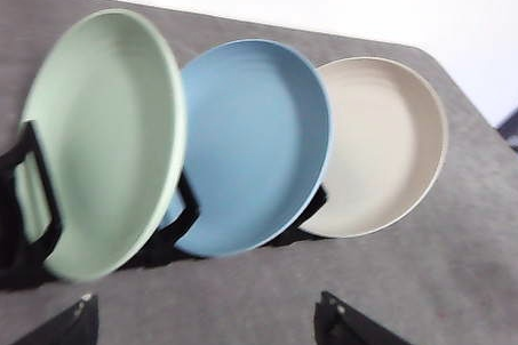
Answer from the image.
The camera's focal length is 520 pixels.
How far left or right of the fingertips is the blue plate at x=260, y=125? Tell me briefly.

About 4.7 centimeters to the right, I think.

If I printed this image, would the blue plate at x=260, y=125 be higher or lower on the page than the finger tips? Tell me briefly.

In the image, the blue plate at x=260, y=125 appears higher than the finger tips.

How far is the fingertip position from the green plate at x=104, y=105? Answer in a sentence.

The gap is 32.1 centimeters.

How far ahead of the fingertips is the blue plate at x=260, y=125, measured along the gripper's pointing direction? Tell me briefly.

About 35.8 centimeters.

